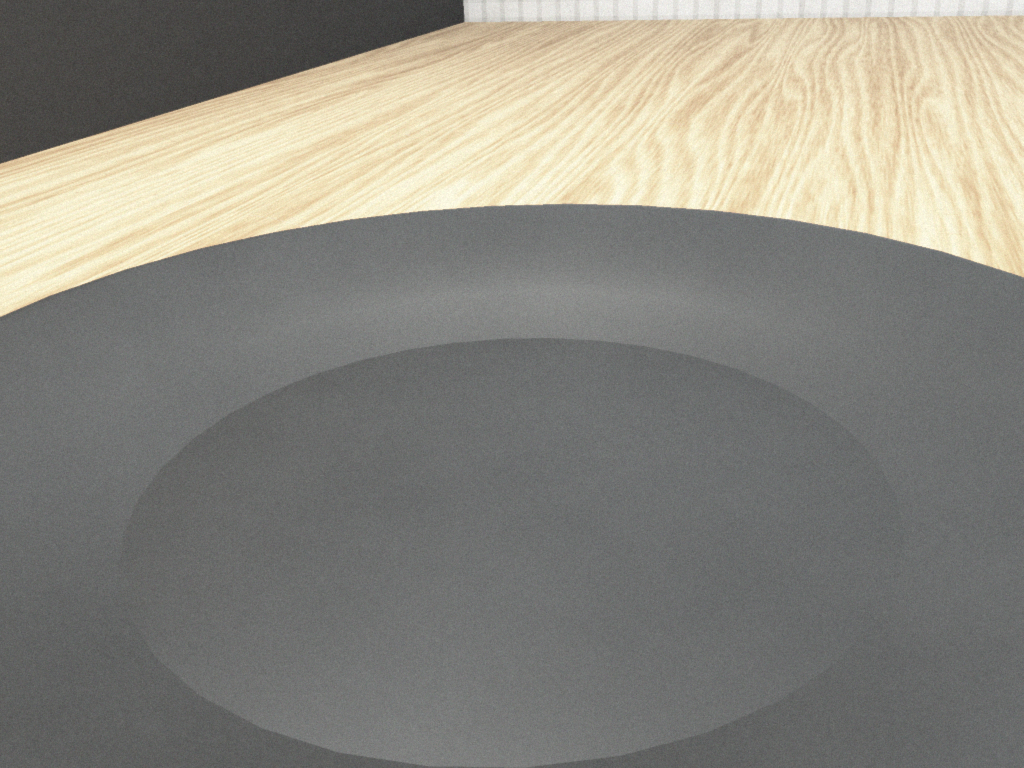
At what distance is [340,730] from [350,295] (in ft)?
0.489

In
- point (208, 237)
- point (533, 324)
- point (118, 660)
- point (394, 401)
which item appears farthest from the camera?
point (208, 237)

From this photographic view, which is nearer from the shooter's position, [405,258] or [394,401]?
[394,401]

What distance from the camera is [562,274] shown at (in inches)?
10.68

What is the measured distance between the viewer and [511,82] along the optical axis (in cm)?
66.9

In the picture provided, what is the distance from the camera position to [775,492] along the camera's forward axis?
183mm

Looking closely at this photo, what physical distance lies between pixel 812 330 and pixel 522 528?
99mm

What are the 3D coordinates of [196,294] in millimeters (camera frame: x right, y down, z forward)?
(-80, -23, 251)

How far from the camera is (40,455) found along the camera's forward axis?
0.633ft

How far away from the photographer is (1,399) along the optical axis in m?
0.202

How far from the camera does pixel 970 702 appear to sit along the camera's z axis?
0.409 feet

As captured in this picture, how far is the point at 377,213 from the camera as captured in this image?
38.4 cm

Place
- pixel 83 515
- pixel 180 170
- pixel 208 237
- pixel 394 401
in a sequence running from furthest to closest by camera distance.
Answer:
pixel 180 170, pixel 208 237, pixel 394 401, pixel 83 515

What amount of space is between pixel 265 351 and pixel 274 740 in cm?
12.7

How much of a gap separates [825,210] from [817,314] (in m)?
0.138

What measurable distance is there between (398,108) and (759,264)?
1.267 feet

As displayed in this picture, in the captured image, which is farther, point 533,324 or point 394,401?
point 533,324

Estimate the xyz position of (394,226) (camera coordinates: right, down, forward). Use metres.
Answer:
(-0.033, -0.045, 0.284)

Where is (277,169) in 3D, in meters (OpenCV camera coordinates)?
(-0.108, -0.099, 0.460)

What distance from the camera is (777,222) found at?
0.266 meters

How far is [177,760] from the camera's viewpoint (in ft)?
0.409

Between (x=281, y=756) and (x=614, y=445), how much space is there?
0.096 meters
